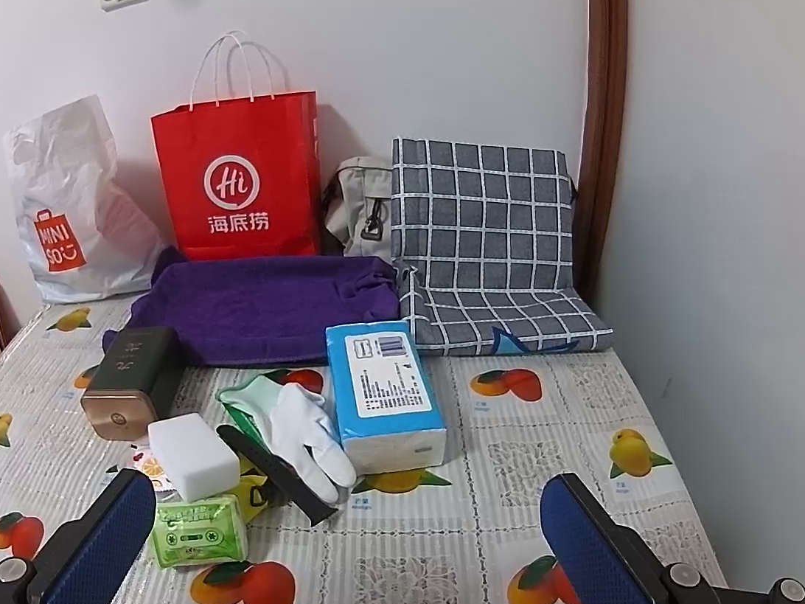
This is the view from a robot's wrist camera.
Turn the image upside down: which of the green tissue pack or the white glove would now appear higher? the green tissue pack
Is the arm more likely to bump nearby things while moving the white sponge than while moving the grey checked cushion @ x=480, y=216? no
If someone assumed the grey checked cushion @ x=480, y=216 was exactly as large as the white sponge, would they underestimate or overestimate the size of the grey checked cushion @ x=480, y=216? underestimate
